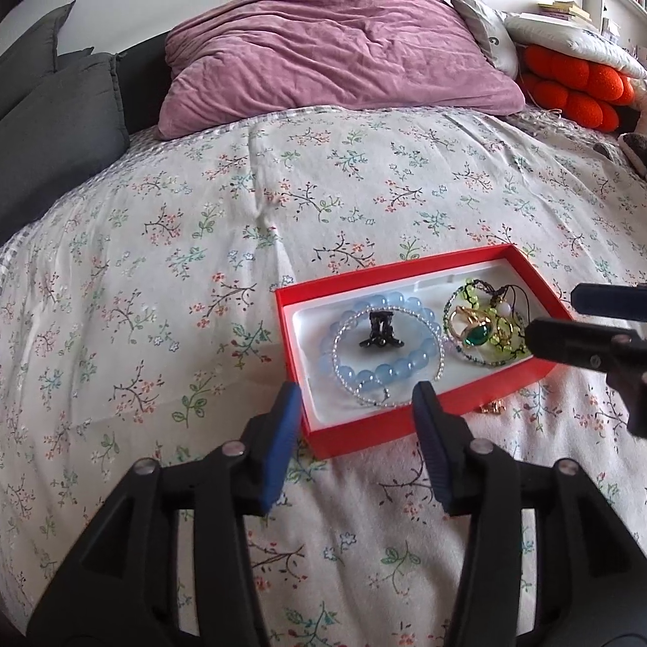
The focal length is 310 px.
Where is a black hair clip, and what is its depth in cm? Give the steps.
Position in the image: (379, 331)
Endpoints: (381, 310), (381, 347)
Size in pixels = 347 - 310 = 37 px
Physical size ≈ 2.1 cm
Depth = focal length · physical size / size in pixels = 310 · 2.1 / 37 = 17.6 cm
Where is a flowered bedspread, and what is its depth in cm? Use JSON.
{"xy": [219, 224], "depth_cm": 29.3}
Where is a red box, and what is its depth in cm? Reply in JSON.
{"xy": [487, 391], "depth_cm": 16.4}
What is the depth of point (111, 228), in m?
0.28
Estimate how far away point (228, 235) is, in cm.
28.7
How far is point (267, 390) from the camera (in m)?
0.19
